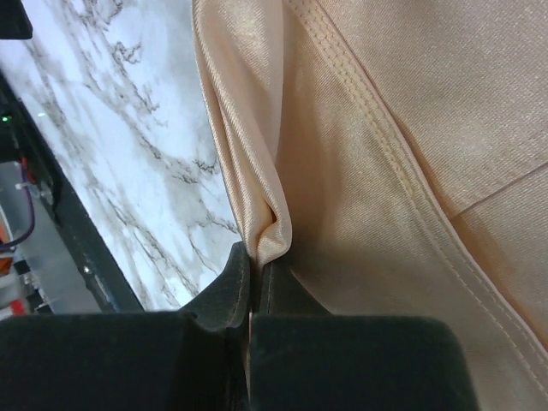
Q1. Is the cloth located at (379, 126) less than 5 cm from where the fingers end? (Y/N)
A1. N.

